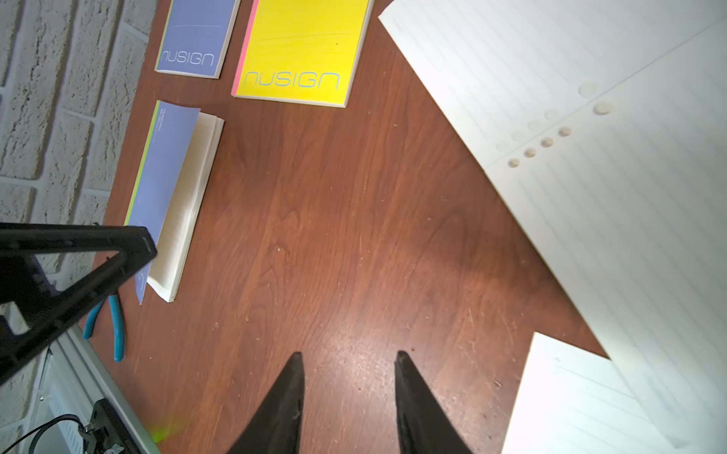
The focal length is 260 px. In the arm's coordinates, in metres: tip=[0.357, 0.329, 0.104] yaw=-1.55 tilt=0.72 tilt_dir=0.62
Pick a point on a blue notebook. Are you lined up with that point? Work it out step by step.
Blue notebook: at (169, 188)
Spot straight below the gripper: (414, 319)
Gap right in the picture ≈ -0.288 m
Gap up in the picture ≈ 0.112 m
Picture right, in the arm's axes = (cos(yaw), sin(yaw)) = (cos(-1.55), sin(-1.55)) = (0.021, -1.000)
Picture up, in the arm's axes = (-sin(yaw), cos(yaw)) = (1.000, 0.021)
Move = gap right · picture right + gap up · picture up = -0.288 · (0.021, -1.000) + 0.112 · (1.000, 0.021) = (0.106, 0.290) m
Target = tip + move = (0.357, 0.329) + (0.106, 0.290) = (0.463, 0.619) m
Distance to move = √(0.106² + 0.290²) = 0.309 m
Lined up (within 0.02 m)? 0.309 ≥ 0.02, so no
